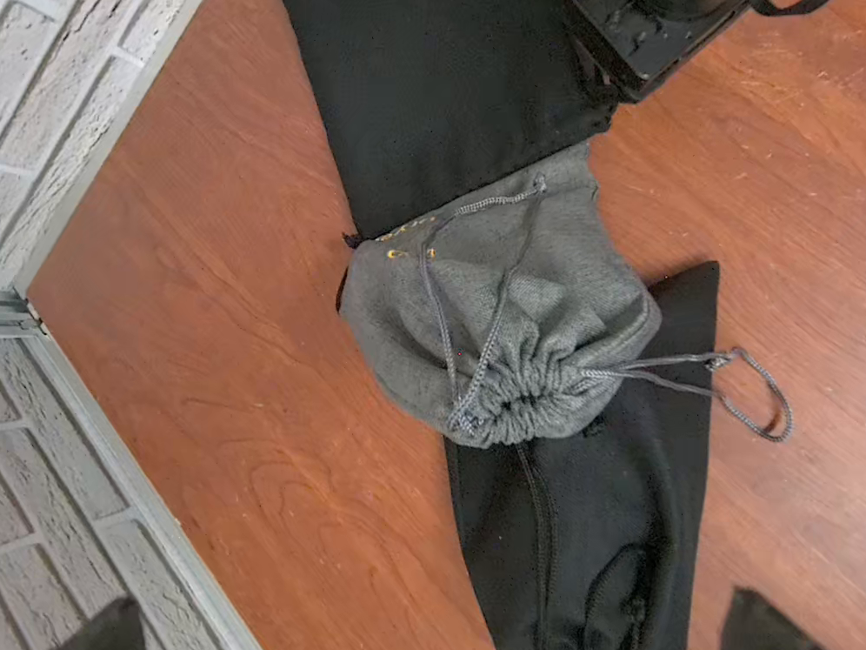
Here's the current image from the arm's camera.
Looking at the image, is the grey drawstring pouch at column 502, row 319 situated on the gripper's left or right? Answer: right
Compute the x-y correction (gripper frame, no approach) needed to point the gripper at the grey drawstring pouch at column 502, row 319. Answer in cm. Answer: right 3.6 and down 8.1
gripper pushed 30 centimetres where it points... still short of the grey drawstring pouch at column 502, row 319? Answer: no
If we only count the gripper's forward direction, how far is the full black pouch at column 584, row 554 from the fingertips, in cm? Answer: 16.0
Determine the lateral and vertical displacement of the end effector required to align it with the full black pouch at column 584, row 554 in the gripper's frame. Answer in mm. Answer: right 80 and down 181
